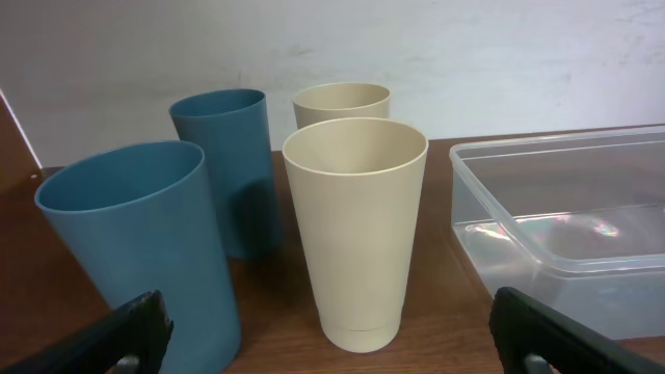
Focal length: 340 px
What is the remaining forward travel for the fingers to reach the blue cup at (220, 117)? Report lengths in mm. I'd say 208 millimeters.
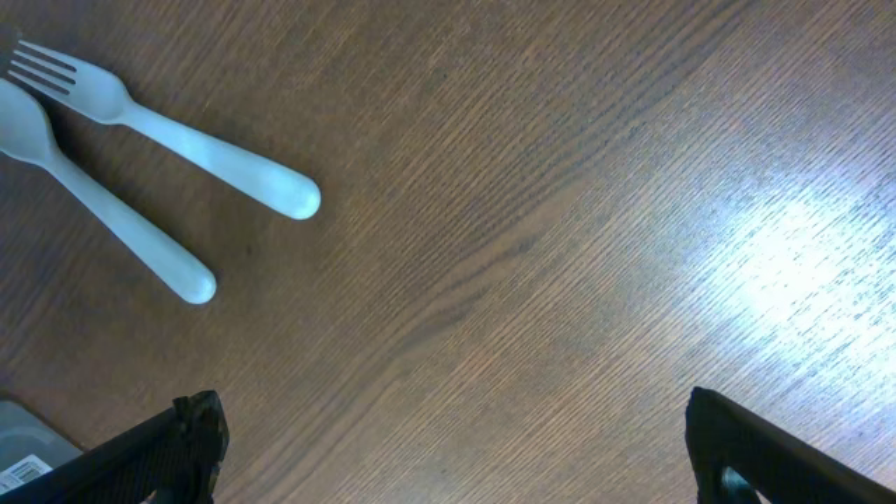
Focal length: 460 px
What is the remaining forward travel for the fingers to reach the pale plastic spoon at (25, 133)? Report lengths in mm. I'd say 158 millimeters.
